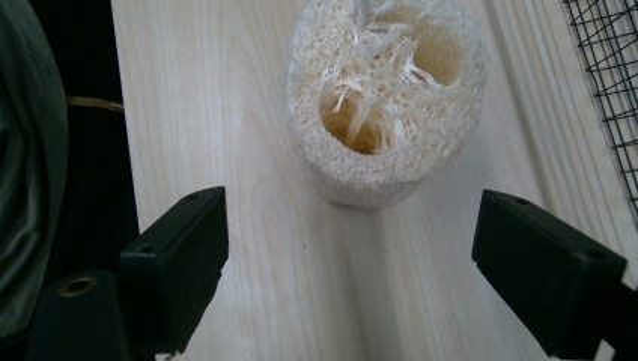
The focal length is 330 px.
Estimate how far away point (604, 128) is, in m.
0.162
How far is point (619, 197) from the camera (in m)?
0.157
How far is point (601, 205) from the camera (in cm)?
15.7
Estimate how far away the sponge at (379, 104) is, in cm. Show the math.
True size ≈ 5.6 cm
Opposite edges: (288, 104), (480, 104)
Size in pixels = 480 − 288 = 192 px
Distance from the camera = focal length × true size ÷ size in pixels = 330 × 5.6 ÷ 192 = 9.6 cm
